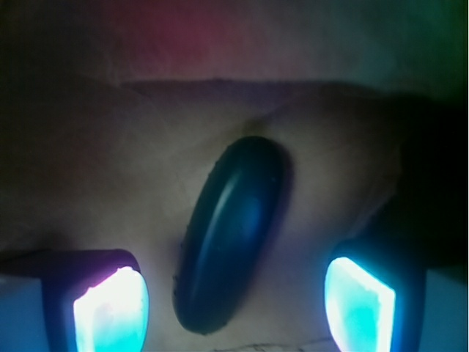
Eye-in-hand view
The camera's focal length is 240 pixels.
How far does the plastic pickle lie from the point of view of this shot? Give it in cm.
Around 6.7 centimetres
Work out how long the plastic pickle is. Give it in cm.
Around 6.5 centimetres
What would you say the width of the plastic pickle is? Give it in cm.
Around 2.3 centimetres
